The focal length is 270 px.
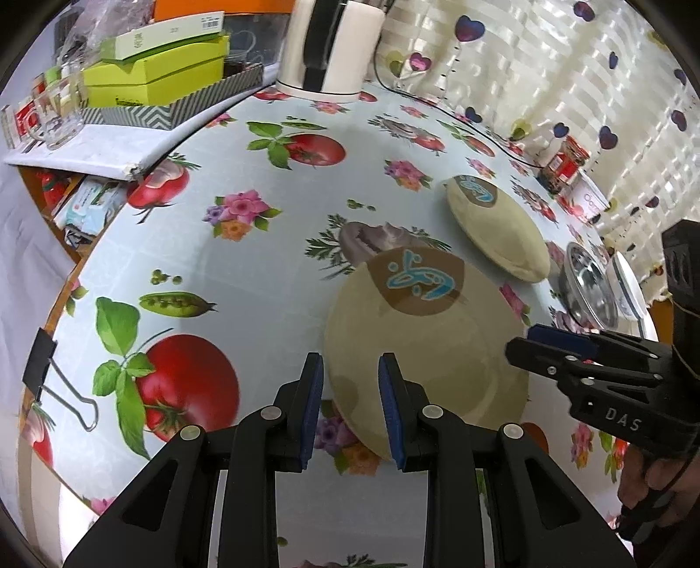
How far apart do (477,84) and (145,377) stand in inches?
26.74

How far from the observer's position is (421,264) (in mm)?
163

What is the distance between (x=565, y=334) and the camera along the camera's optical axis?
0.146 m

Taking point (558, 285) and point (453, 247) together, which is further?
point (558, 285)

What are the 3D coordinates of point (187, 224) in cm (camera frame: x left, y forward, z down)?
(12.2, 17.4, -5.3)

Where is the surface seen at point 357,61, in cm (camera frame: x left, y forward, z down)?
(-1.4, 29.1, -34.7)

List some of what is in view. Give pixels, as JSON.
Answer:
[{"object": "binder clip", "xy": [44, 367]}]

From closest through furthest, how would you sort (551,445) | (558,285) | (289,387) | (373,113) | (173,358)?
(289,387)
(173,358)
(551,445)
(558,285)
(373,113)

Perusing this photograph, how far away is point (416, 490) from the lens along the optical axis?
0.412ft

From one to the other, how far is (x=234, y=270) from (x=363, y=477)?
15.1 cm

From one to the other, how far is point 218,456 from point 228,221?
0.168 metres

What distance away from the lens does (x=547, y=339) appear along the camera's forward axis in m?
0.154

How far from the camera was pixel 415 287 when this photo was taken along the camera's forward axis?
0.157m

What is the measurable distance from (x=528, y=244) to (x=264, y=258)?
11.02 inches

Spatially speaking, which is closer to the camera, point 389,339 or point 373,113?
point 389,339

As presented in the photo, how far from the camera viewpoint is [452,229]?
0.794 ft

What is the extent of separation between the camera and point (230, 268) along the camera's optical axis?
167 millimetres

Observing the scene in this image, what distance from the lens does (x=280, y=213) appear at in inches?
7.84
